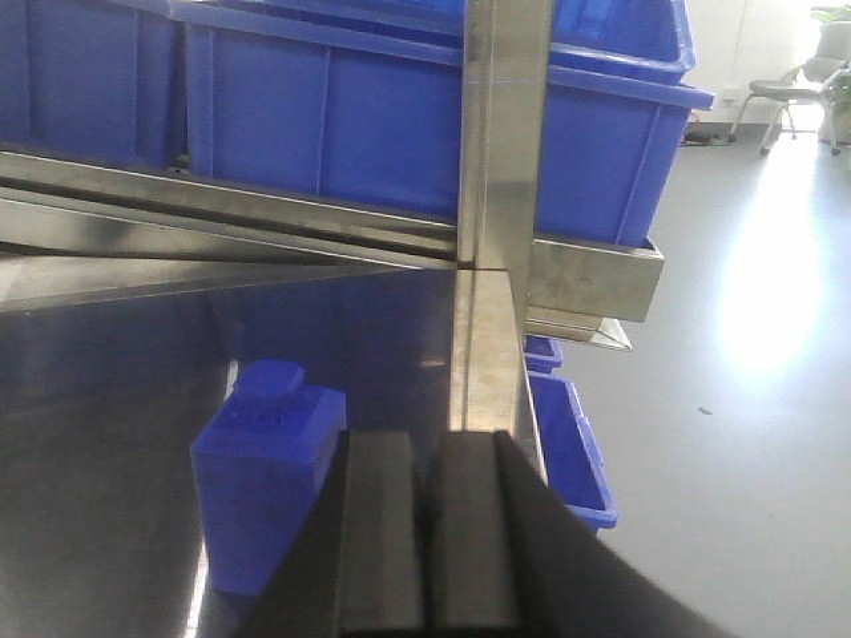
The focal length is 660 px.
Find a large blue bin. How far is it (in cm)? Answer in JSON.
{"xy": [263, 452], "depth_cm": 22.4}
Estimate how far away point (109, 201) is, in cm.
59.4
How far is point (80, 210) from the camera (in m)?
0.567
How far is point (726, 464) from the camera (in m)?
1.557
